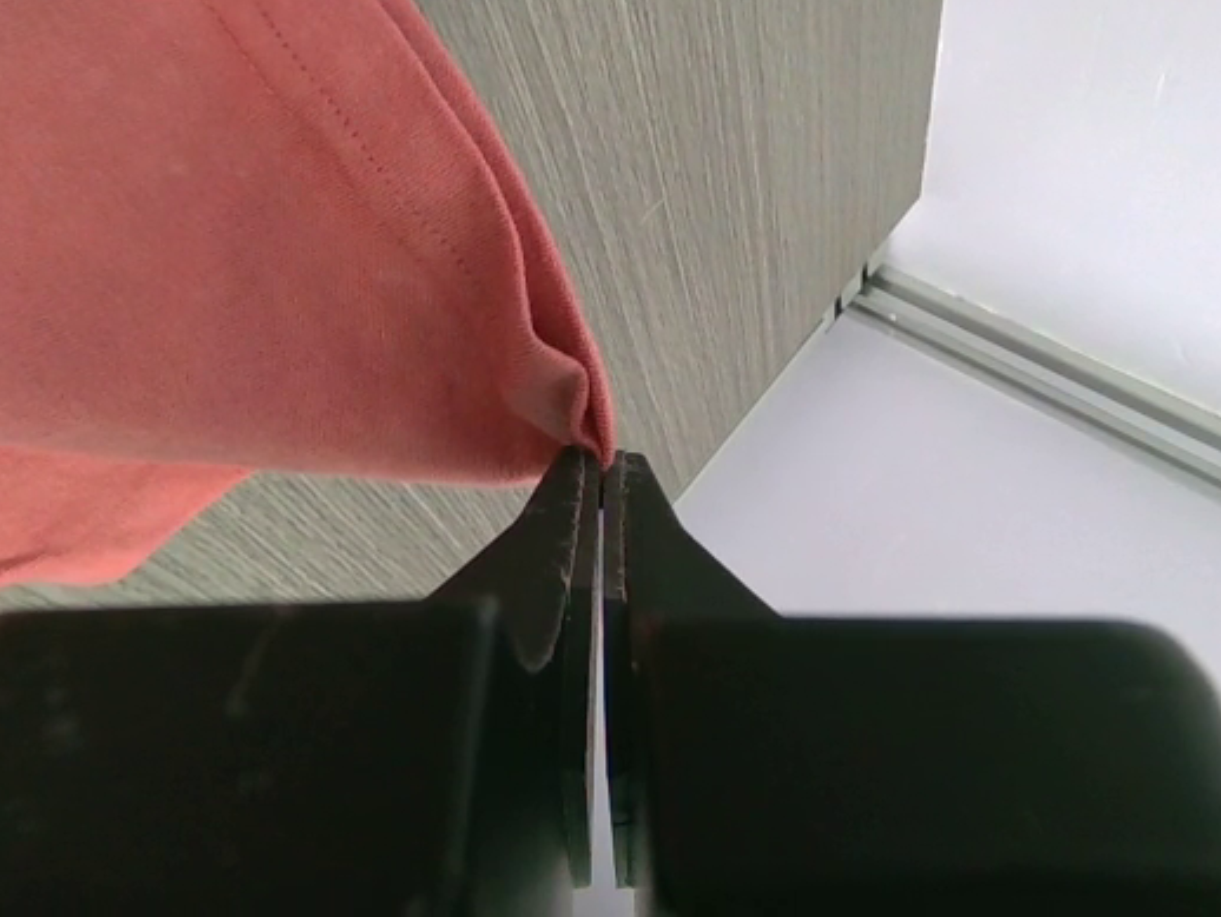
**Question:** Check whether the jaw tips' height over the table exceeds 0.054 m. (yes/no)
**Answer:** Yes.

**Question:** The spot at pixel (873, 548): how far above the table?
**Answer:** Its height is 0.070 m.

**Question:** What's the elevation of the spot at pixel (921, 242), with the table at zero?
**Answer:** Its height is 0.000 m.

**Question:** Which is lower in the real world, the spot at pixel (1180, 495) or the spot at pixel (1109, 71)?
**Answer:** It's the spot at pixel (1109, 71).

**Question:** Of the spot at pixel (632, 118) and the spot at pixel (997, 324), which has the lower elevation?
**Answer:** It's the spot at pixel (632, 118).

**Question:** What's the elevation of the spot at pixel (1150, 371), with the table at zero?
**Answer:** It's 0.145 m up.

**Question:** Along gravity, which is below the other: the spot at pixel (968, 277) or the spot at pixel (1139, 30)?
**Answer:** The spot at pixel (968, 277) is lower.

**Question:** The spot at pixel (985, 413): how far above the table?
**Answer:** It's 0.079 m up.

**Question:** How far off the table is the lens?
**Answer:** The camera is at 0.162 m.

